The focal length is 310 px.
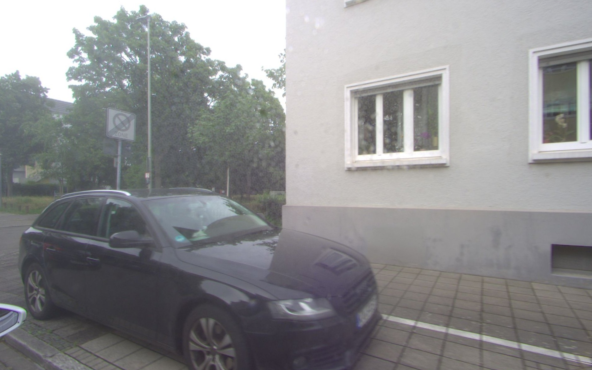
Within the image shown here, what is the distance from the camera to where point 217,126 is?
14.7 meters

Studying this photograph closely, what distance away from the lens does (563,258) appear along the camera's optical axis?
174 inches

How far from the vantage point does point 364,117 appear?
6.45 m

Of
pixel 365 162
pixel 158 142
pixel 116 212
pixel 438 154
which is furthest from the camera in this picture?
pixel 158 142

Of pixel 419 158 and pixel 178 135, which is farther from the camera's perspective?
pixel 178 135

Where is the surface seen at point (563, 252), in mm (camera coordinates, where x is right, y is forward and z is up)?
(3893, 4427, -942)

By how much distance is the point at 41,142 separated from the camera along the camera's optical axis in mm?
29197

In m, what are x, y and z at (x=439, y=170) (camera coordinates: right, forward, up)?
(2.43, 5.19, 0.23)

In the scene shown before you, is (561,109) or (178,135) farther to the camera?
(178,135)

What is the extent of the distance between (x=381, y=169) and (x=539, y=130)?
7.81 feet

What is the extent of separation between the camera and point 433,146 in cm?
555

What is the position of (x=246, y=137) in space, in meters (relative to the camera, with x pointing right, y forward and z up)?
(-2.26, 14.10, 2.11)

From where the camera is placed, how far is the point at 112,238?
128 inches

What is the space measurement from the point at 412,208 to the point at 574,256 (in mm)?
2265

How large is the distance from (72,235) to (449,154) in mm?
5298

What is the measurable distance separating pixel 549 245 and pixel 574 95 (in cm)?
229

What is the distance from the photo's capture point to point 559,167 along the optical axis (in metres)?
4.38

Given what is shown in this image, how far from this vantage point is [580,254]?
4313mm

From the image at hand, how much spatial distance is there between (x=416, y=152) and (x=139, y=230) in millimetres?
4821

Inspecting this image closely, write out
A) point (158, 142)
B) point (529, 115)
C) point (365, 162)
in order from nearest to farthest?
point (529, 115)
point (365, 162)
point (158, 142)

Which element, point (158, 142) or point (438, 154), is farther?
point (158, 142)

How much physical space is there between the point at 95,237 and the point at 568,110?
261 inches

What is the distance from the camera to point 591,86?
172 inches
